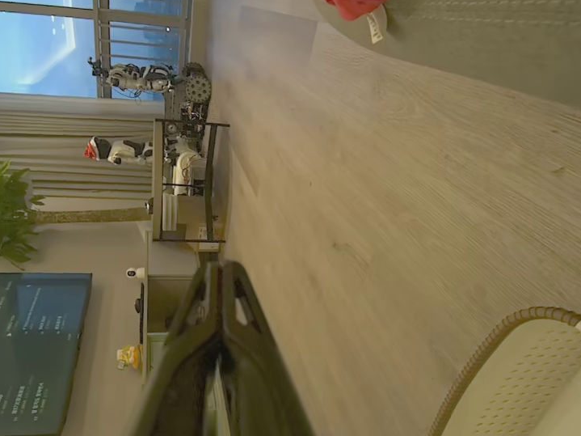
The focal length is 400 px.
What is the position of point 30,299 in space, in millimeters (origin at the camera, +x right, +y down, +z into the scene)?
(-1809, 582, 2578)

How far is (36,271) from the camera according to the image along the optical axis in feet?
9.333

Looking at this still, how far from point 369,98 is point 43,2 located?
363.5 centimetres

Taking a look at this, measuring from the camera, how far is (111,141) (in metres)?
3.245

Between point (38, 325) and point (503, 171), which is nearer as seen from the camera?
point (503, 171)

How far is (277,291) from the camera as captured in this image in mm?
1604

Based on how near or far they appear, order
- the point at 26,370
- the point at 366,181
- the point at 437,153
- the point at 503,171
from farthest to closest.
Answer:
the point at 26,370 > the point at 366,181 > the point at 437,153 > the point at 503,171

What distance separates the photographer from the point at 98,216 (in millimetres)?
3025

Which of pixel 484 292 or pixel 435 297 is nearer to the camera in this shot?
pixel 484 292

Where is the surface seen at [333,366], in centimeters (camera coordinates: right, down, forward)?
(11.1, 40.0, 113.9)

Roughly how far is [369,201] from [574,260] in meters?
0.464

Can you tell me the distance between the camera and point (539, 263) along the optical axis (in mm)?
582

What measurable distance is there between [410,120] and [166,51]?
350.9 centimetres

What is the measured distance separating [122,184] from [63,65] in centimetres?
126.5

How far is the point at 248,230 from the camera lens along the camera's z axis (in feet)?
6.608

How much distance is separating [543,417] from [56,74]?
424.1 cm

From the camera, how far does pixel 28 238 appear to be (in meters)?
3.132

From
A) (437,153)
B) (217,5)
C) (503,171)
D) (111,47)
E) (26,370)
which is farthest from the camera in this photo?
(111,47)

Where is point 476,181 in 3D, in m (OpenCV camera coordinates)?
(0.280, -0.056, 0.678)

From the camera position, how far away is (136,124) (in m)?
3.686

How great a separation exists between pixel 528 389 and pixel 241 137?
6.253ft

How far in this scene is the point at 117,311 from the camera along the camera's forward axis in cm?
259.9

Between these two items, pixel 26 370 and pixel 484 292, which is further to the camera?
pixel 26 370
